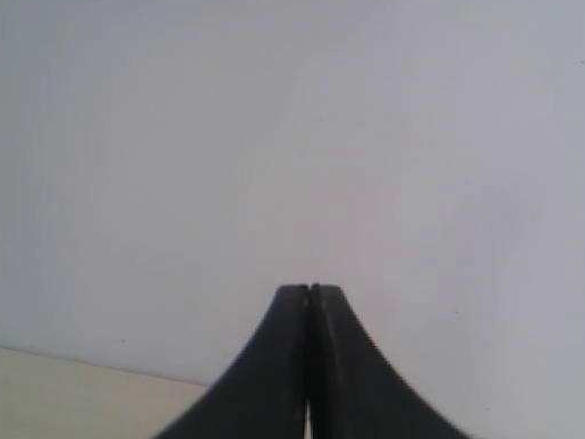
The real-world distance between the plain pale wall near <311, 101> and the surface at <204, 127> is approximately 12.5 cm.
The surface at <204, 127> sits 62.7 cm from the camera.
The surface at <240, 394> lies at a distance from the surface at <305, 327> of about 2.3 cm.
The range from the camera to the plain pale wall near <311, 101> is 63.0 cm.
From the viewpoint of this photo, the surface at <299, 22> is 60.2 cm away.
